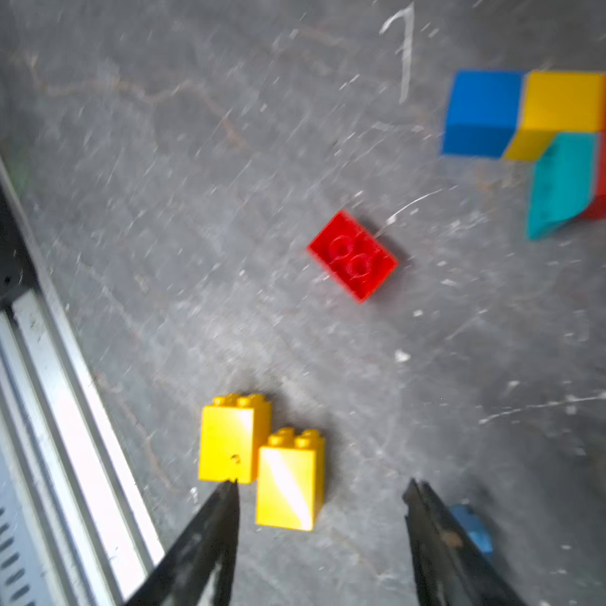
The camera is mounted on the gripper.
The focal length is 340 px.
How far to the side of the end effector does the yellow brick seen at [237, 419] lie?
left: 5.4 cm
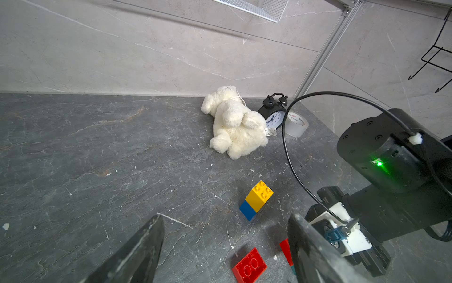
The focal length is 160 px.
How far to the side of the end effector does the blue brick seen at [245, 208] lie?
right: 4.2 cm
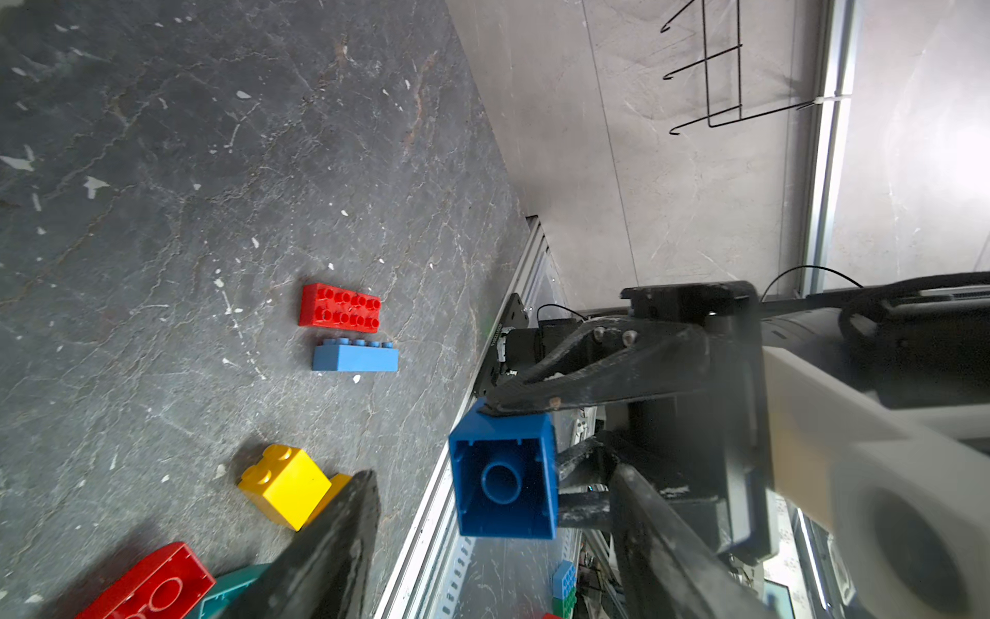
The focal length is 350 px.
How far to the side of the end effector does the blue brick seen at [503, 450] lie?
right: 0.3 cm
